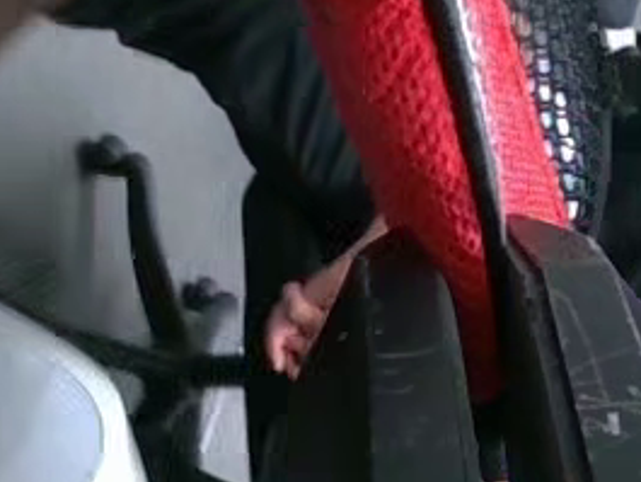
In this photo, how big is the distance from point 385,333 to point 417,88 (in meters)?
0.019

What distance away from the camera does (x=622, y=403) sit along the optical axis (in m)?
0.069

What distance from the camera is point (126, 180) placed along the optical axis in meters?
1.094

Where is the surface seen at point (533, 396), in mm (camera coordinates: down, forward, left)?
(12, 75, -17)

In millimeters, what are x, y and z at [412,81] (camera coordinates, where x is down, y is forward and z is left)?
(-13, 75, -7)

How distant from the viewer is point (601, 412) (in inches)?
2.68

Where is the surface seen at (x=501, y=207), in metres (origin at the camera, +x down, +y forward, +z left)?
(-0.003, 0.082, -0.016)

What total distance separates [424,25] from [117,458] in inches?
9.99

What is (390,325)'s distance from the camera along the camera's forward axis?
0.075 metres

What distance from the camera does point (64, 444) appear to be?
0.294m

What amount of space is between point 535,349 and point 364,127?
23mm

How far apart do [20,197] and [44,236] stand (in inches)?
2.17

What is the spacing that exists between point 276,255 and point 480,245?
82.2 cm

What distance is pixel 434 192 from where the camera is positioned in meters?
0.081

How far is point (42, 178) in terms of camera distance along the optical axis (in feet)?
3.335

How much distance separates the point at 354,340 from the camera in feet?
0.247

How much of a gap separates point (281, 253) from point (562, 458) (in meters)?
0.837

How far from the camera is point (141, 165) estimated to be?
1.088 meters
